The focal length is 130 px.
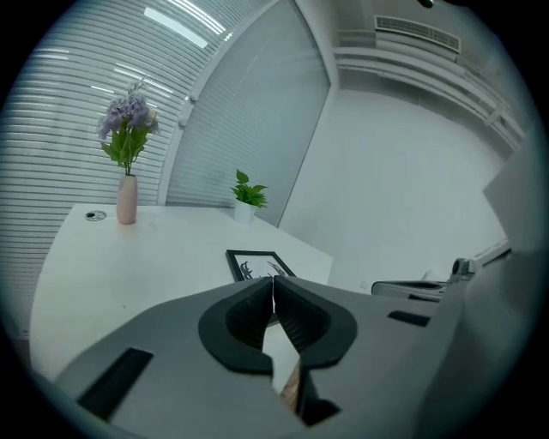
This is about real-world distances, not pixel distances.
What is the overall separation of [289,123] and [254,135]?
375 millimetres

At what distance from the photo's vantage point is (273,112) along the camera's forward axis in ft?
2.20

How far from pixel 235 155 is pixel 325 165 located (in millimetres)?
951

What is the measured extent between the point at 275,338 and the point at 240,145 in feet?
2.46

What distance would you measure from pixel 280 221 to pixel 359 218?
818 mm

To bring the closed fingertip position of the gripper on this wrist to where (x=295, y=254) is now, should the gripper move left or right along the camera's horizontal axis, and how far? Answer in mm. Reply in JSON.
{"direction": "right", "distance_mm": 70}

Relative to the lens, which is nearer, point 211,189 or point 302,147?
point 211,189

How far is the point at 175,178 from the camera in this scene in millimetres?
437

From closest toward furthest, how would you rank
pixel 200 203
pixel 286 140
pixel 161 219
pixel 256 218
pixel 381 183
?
pixel 161 219
pixel 200 203
pixel 256 218
pixel 286 140
pixel 381 183

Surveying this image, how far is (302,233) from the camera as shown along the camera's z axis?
132.6 cm

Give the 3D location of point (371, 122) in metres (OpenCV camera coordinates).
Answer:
(1.078, -1.063, 1.033)

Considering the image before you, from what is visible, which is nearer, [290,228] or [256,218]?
[256,218]

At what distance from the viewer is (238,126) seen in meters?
0.55

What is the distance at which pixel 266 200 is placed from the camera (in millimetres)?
1017

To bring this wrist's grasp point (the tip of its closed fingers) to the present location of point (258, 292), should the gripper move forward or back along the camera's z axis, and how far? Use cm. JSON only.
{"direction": "back", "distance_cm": 2.6}

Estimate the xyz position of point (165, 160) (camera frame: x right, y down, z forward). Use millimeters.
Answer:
(-396, -209, 367)

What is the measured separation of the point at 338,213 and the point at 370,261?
61.4cm

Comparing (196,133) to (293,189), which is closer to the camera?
(196,133)

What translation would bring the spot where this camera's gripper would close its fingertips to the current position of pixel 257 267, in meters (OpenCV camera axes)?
(-0.045, 0.065, 0.181)

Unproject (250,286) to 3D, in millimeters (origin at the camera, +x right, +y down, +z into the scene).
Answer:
(-17, 50, 87)

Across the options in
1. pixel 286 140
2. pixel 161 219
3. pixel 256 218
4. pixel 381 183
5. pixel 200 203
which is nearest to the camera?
pixel 161 219

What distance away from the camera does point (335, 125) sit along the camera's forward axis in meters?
1.15

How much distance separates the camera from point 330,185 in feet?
3.97

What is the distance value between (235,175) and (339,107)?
1.50 meters

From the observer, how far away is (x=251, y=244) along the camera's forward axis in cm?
40.6

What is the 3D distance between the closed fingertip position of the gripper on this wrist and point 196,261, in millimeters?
219

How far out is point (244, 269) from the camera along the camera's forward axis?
0.27 m
